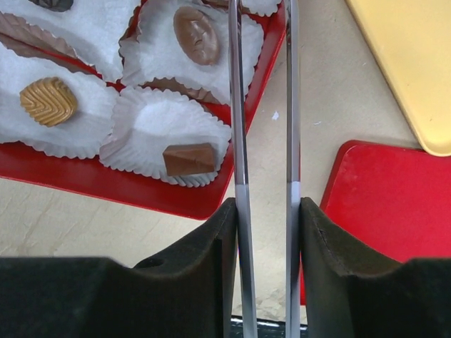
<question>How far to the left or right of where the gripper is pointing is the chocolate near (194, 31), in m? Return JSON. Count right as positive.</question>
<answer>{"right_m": -0.047}</answer>
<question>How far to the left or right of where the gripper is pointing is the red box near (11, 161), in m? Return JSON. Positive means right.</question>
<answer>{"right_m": -0.159}</answer>
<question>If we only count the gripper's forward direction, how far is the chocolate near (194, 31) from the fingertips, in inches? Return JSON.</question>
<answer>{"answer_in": 4.3}</answer>
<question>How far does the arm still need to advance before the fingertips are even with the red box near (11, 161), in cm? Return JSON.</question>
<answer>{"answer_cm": 4.2}</answer>
